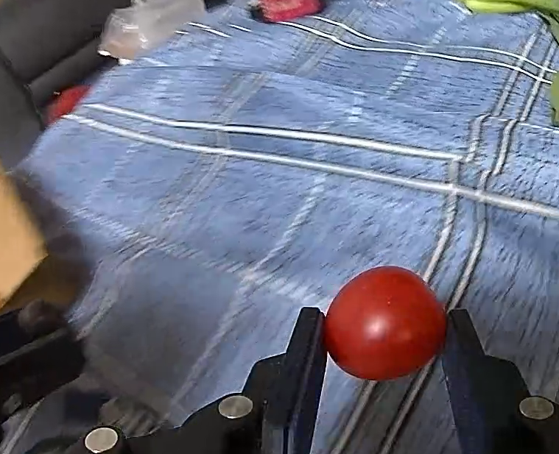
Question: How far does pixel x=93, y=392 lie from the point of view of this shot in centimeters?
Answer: 19.2 cm.

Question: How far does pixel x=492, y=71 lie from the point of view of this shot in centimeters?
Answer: 24.4 cm.

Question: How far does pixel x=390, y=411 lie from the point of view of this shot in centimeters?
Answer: 14.6 cm.

